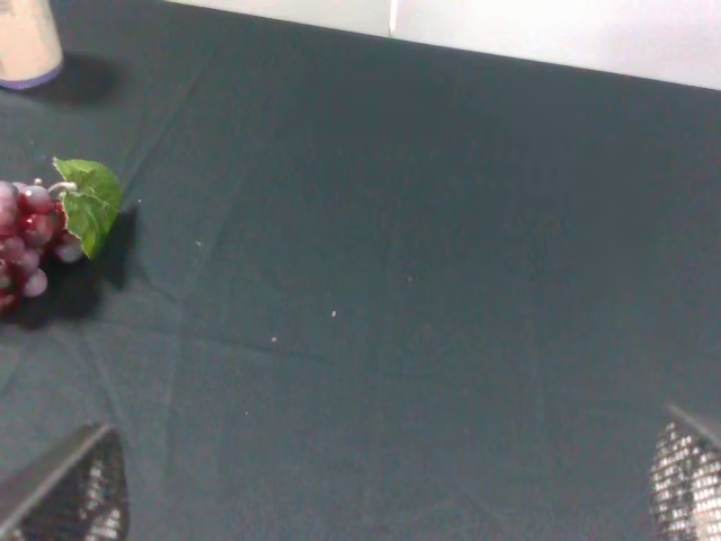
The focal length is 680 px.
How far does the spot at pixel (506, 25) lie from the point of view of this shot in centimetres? ~62.2 centimetres
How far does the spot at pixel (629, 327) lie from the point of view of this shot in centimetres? ~45.6 centimetres
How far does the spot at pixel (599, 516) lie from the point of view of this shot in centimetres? ~37.5 centimetres
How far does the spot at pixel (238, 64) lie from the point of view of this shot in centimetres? ~61.1 centimetres
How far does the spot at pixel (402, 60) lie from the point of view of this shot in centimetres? ~63.1 centimetres
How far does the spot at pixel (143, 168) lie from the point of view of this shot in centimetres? ~52.0 centimetres
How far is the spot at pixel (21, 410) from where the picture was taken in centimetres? ~39.1 centimetres
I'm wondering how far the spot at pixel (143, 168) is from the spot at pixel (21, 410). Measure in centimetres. ~20.4 centimetres
